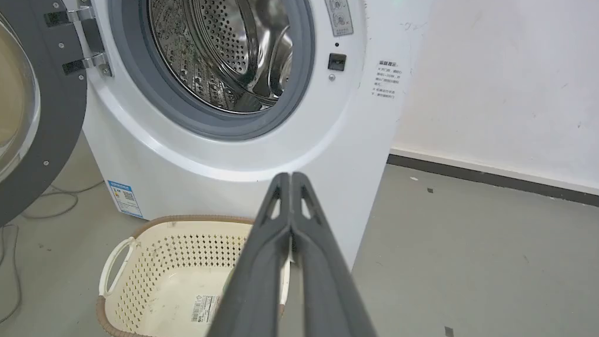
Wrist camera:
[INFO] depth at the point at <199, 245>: 62.5cm.
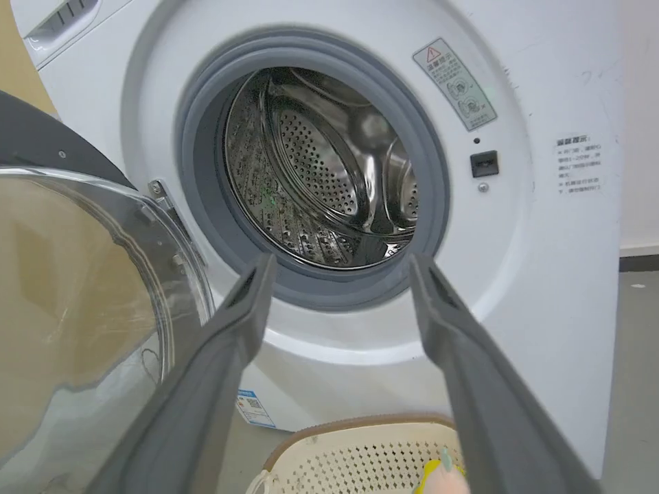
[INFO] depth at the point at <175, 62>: 36.0cm.
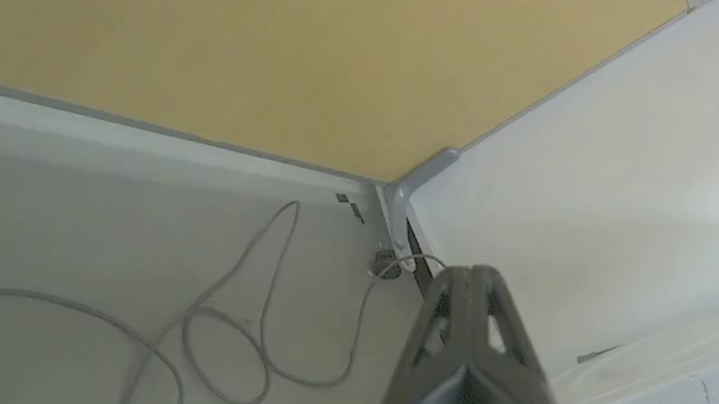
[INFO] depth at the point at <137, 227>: 83.2cm.
